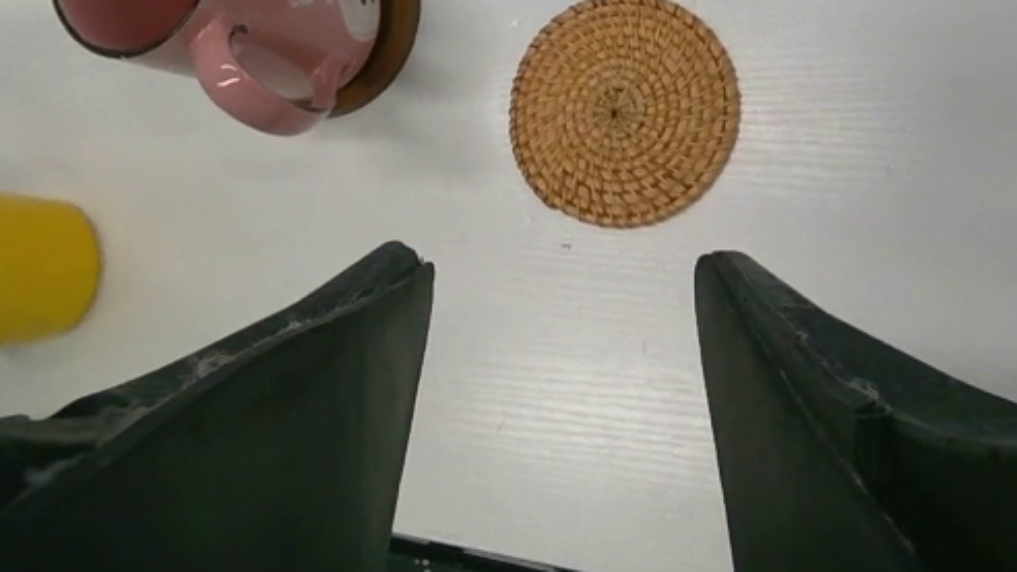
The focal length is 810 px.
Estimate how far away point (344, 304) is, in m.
0.110
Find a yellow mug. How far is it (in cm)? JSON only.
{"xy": [7, 261], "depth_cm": 40.9}
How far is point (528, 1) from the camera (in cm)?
39.0
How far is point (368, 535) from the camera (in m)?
0.109
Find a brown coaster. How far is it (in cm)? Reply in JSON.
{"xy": [627, 91], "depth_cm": 36.6}
